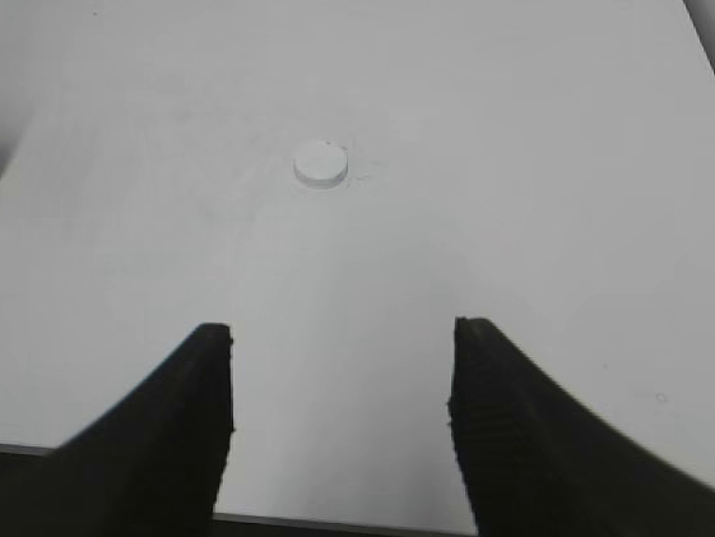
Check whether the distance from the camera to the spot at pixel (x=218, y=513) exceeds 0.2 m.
Yep.
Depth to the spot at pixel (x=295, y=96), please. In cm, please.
About 48.7 cm.
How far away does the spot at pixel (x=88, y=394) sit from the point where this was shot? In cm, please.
About 34.4 cm.
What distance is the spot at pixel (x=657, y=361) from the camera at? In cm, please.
About 37.9 cm.
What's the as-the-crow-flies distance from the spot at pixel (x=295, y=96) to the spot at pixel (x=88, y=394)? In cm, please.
About 26.8 cm.
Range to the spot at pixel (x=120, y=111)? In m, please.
About 0.466 m.
